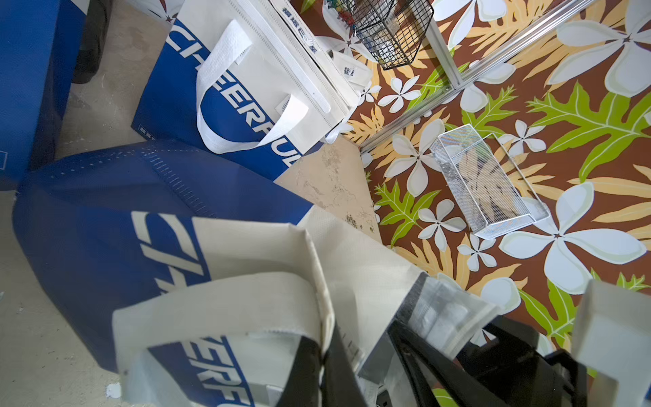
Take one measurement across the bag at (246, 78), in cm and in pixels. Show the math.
Physical size ≈ 22.9 cm
Edges: (161, 50), (351, 114)
Apparent size = √((351 − 161)² + (114 − 50)²) = 200 px
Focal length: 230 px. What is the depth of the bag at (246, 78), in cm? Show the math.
Depth = focal length × physical size / apparent size = 230 × 22.9 / 200 = 26.3 cm
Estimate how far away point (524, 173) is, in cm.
59.9
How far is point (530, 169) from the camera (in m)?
0.591
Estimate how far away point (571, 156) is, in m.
0.542
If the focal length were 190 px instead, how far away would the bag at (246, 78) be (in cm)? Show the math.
Depth = focal length × physical size / apparent size = 190 × 22.9 / 200 = 21.8 cm
